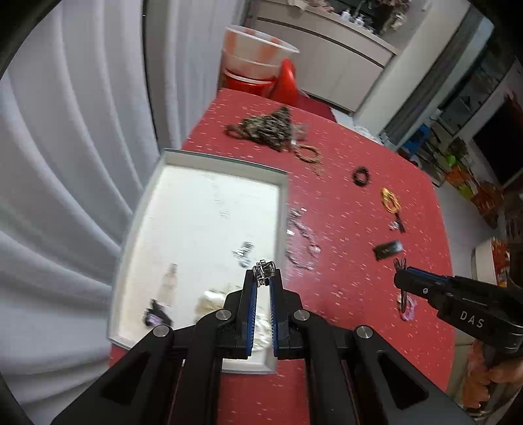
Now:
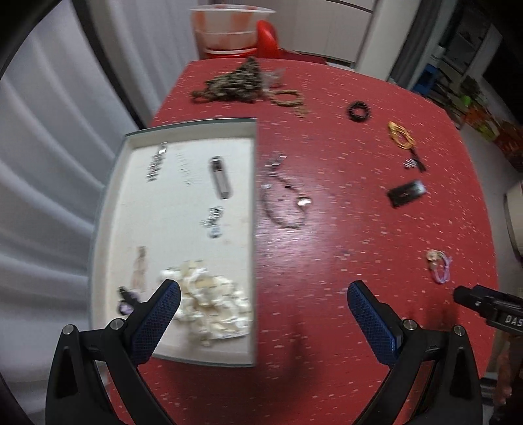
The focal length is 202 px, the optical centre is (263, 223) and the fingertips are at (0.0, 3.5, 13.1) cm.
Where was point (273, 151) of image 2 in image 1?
[294, 202]
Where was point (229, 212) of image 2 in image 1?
[257, 248]
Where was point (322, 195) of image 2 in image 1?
[327, 245]
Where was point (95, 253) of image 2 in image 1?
[123, 259]
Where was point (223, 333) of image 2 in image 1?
[253, 346]
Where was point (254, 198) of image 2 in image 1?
[281, 241]
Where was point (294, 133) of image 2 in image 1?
[310, 189]
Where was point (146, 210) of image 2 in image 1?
[178, 230]
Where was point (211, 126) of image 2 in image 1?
[250, 168]
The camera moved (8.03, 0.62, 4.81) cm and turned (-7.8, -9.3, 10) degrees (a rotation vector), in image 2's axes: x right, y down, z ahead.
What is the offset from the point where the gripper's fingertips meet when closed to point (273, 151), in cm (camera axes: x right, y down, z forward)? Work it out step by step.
In image 1: (294, 202)
Lens distortion: small
Corrected for the turn = (294, 202) rotated by (7.8, 9.3, -10) degrees = (323, 164)
Shift in x = 323 - 273 = 50 px
Pixels from centre = 323 - 263 = 60 px
Depth = (focal length × move right - pixels from centre × move ahead) / shift = (202 × 8.03 - 60 × 4.81) / 50 = (1622.06 - 288.6) / 50 = 1333.46 / 50 = 26.7 cm
Right of the camera ≈ 1.4 cm
Down from the camera ≈ -9.9 cm
From the fingertips = (right, down, depth) - fingertips = (1.4, -9.9, 26.7) - (0.0, 3.5, 13.1) = (1.4, -13.4, 13.6) cm
Between the fingers? no
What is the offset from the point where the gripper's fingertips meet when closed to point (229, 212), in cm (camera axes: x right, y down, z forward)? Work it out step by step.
In image 1: (257, 248)
Lens distortion: small
Corrected for the turn = (257, 248) rotated by (7.8, 9.3, -10) degrees = (292, 218)
Shift in x = 292 - 229 = 63 px
Pixels from centre = 292 - 263 = 29 px
Depth = (focal length × move right - pixels from centre × move ahead) / shift = (202 × 8.03 - 29 × 4.81) / 63 = (1622.06 - 139.49) / 63 = 1482.57 / 63 = 23.5 cm
Right of the camera = (x - centre x) × depth / focal length = (229 - 263) × 23.5 / 202 = -4.0 cm
Down from the camera = (y - centre y) × depth / focal length = (212 - 223) × 23.5 / 202 = -1.3 cm
From the fingertips = (right, down, depth) - fingertips = (-4.0, -1.3, 23.5) - (0.0, 3.5, 13.1) = (-4.0, -4.8, 10.4) cm
Between the fingers? no
